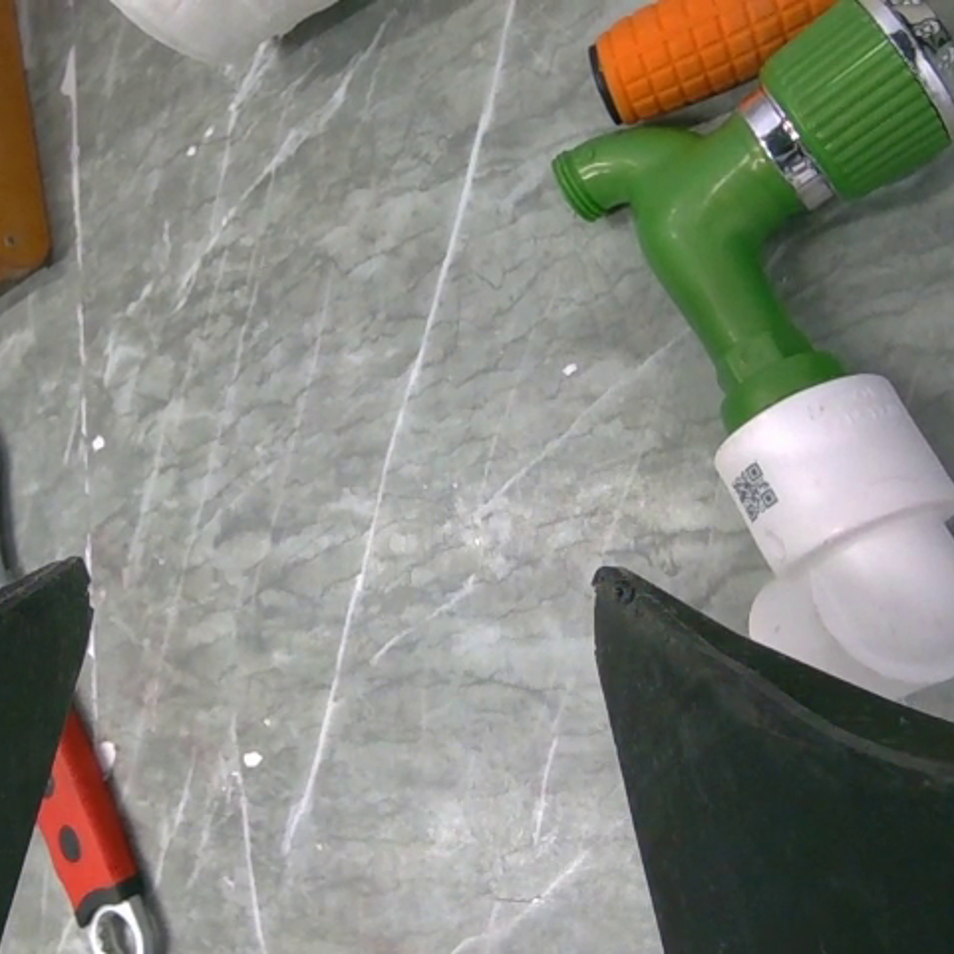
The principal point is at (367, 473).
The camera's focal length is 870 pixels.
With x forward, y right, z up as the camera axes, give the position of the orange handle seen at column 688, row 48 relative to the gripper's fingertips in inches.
(2.1, 3.2, 4.7)
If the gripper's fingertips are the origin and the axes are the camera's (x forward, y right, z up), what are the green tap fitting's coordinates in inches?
(1.0, 4.1, 3.6)
